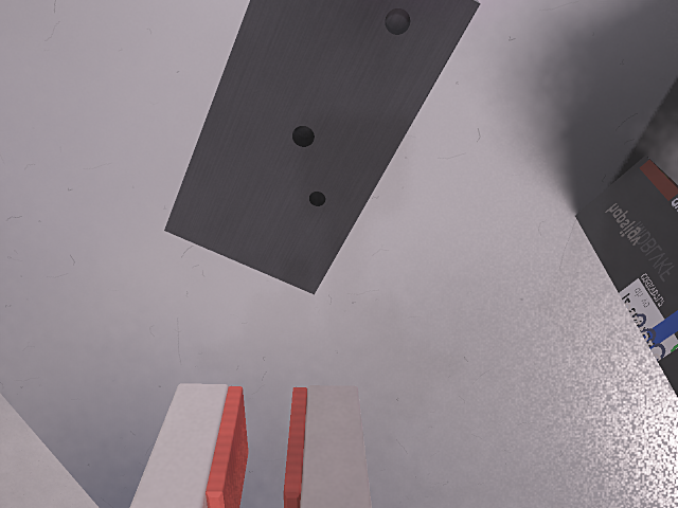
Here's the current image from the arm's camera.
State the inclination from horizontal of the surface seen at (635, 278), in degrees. 90
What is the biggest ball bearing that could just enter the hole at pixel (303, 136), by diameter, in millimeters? 9
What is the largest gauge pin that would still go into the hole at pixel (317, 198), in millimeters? 7
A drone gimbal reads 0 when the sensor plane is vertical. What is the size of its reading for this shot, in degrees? 58
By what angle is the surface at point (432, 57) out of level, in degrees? 0
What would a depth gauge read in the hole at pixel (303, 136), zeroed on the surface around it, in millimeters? 11
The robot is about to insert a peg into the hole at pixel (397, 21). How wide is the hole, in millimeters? 9
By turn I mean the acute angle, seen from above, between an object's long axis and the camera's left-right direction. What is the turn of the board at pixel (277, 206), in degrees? 64
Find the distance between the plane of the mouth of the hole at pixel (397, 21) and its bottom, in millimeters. 9
